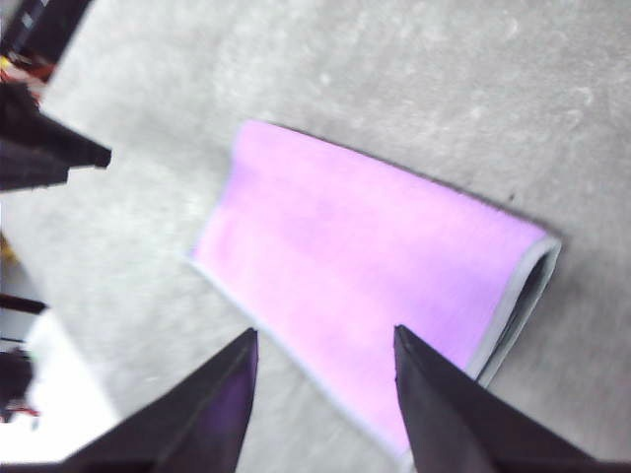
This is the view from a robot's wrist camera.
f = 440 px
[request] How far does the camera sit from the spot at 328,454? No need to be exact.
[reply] ~0.23 metres
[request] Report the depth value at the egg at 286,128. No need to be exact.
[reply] Not in the image
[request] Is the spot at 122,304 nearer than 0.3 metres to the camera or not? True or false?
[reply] False
